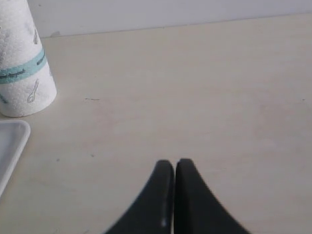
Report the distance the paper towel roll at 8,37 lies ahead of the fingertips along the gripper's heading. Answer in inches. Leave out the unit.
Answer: 11.6
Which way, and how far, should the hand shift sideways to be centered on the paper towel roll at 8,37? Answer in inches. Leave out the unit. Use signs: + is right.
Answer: -7.7
